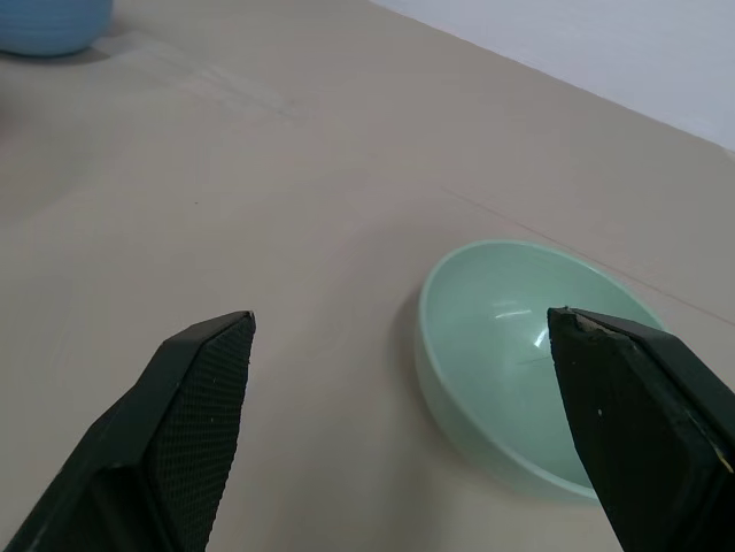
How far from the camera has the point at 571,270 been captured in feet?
0.83

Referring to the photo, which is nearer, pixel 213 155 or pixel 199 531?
pixel 199 531

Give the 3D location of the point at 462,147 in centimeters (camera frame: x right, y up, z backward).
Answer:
(9.6, 12.0, -42.9)

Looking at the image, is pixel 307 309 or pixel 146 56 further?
pixel 146 56

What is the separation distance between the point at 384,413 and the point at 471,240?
16.5 cm

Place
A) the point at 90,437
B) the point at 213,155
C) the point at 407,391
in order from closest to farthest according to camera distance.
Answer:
the point at 90,437
the point at 407,391
the point at 213,155

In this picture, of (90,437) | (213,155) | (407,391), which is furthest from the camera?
(213,155)

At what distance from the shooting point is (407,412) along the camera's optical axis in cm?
21.6

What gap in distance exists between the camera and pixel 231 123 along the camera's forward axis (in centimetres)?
36.0

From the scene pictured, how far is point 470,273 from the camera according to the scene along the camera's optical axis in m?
0.24

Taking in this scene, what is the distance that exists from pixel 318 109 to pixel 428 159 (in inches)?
4.32

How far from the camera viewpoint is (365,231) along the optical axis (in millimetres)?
306

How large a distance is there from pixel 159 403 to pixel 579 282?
24.2 cm

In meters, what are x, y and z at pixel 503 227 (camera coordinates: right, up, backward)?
(0.111, 0.037, -0.355)

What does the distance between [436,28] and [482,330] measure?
57.6 centimetres

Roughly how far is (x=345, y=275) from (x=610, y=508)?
20.6 cm

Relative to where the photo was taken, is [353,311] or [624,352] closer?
[624,352]

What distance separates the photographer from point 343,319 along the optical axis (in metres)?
0.25

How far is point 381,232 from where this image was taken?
1.018 feet

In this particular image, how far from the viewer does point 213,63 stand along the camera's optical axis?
421 millimetres

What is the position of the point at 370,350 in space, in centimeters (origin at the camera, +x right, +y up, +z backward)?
(0.5, -3.9, -23.6)

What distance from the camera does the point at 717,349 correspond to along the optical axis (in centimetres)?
31.7
